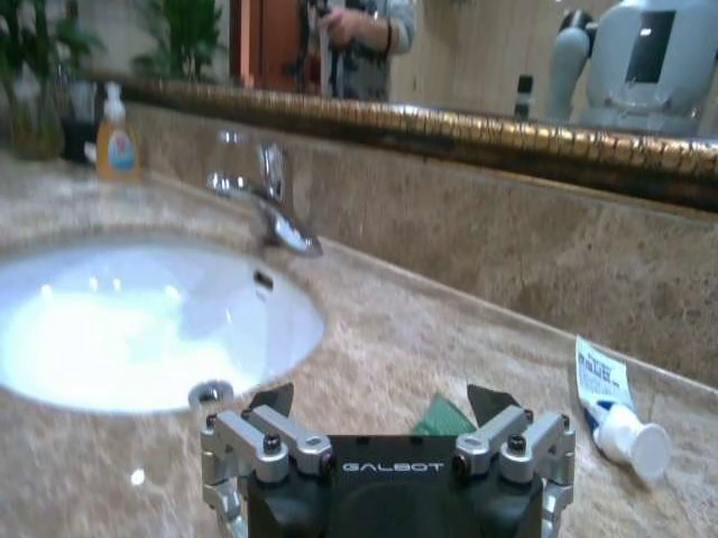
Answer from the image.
**Question:** Pixel (x=669, y=397) further away than pixel (x=589, y=493)?
a: No
b: Yes
**Answer:** b

**Question:** Pixel (x=305, y=295) further away than pixel (x=581, y=160)?
a: No
b: Yes
**Answer:** b

**Question:** Pixel (x=378, y=339) further away than pixel (x=305, y=176)?
a: No
b: Yes
**Answer:** a

**Question:** Camera-to-pixel (x=640, y=174) range?
a: 36.7 cm
b: 72.7 cm
**Answer:** a

**Question:** distance pixel (x=305, y=295) and pixel (x=305, y=176)
a: 40.1 cm
b: 23.7 cm
c: 14.0 cm
d: 8.2 cm
**Answer:** b

